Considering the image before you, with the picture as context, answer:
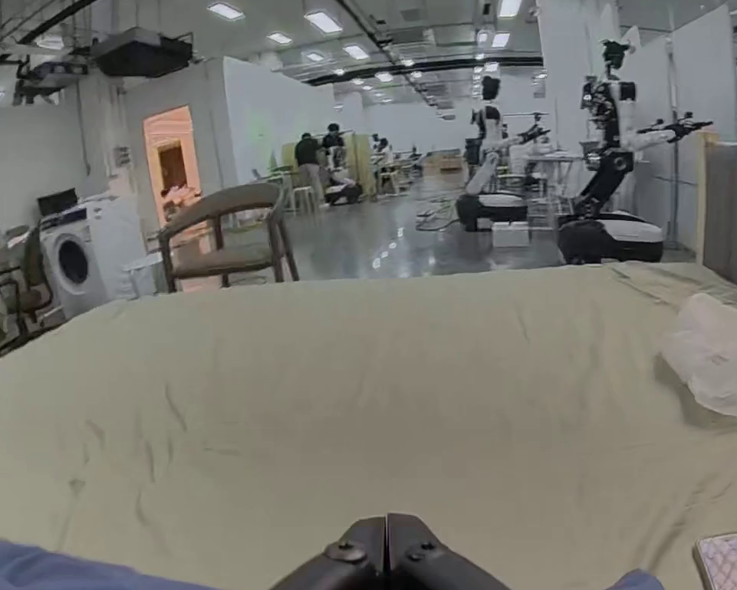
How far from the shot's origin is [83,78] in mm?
6483

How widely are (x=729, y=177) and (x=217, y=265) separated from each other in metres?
1.93

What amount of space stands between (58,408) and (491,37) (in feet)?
28.16

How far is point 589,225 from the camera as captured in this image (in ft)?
8.13

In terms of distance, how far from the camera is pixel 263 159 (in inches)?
297.29

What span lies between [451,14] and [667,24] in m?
4.31

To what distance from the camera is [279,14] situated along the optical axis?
7.08 metres

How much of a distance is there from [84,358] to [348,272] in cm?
257.2

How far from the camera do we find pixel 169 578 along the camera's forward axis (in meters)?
0.32

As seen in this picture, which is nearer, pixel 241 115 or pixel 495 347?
pixel 495 347

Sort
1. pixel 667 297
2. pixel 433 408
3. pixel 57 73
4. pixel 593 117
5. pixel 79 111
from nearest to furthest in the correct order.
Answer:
pixel 433 408 → pixel 667 297 → pixel 593 117 → pixel 57 73 → pixel 79 111

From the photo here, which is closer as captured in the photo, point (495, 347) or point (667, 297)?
point (495, 347)

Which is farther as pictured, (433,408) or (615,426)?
(433,408)

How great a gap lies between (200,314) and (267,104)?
758.3 cm

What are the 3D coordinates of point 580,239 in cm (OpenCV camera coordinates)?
(131.0, -36.3, 249.7)

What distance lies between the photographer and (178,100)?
6979 mm

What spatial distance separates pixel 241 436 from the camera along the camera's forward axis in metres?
0.55

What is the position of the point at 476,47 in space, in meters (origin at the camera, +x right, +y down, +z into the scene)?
(1.956, -4.692, 7.257)

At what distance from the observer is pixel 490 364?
655mm

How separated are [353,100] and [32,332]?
22.525 ft

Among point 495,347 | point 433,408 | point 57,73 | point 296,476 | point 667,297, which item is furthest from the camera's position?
point 57,73

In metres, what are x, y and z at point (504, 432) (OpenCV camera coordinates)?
(0.164, 0.165, 0.491)

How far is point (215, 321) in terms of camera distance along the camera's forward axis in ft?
3.33
